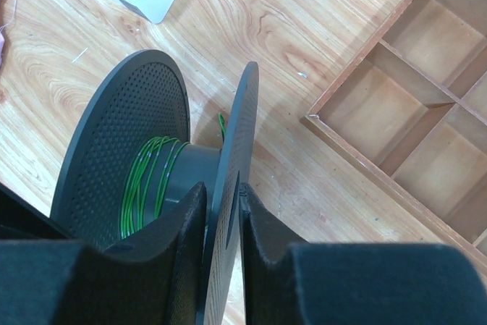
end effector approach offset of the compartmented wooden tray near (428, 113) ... 13 cm
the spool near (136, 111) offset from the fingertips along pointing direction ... 6 cm
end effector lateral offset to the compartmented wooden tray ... right by 18 cm
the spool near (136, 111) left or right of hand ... left
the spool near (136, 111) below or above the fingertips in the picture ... above
